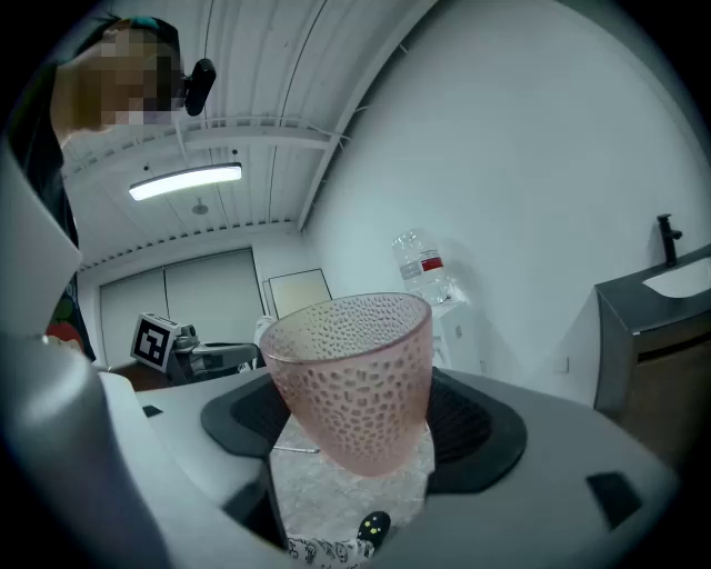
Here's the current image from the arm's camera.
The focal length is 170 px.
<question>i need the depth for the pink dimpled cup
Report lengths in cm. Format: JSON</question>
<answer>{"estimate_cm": 4.8}</answer>
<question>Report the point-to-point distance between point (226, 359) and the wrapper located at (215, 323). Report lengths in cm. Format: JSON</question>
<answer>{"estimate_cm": null}</answer>
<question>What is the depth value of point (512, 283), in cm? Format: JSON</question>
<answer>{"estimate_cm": 67.6}</answer>
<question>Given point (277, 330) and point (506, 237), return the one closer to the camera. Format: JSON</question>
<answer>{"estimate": "point (277, 330)"}</answer>
